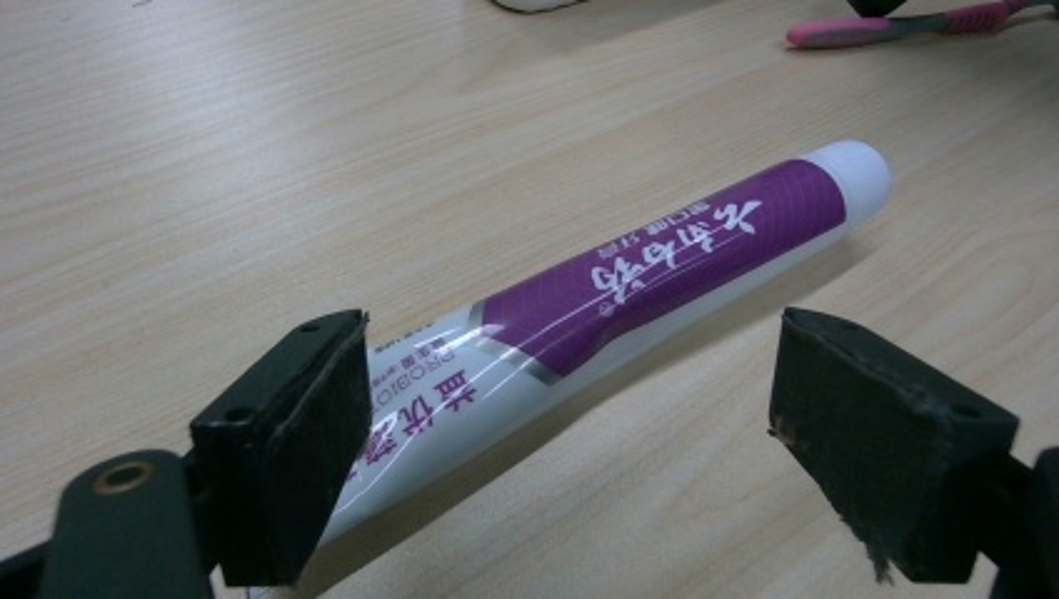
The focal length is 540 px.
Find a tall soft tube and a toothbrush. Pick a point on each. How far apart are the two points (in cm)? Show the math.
Tall soft tube: pixel (480, 370), depth ≈ 12.5 cm
Toothbrush: pixel (850, 31), depth ≈ 25.9 cm
Offset in the image plane ≈ 22.1 cm
Depth offset = 25.9 − 12.5 = 13.4 cm
Total distance = √(offset in the image plane² + depth offset²) = √(22.1² + 13.4²) = 25.8 cm
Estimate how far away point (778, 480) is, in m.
0.132
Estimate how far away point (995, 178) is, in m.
0.206
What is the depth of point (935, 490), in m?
0.061
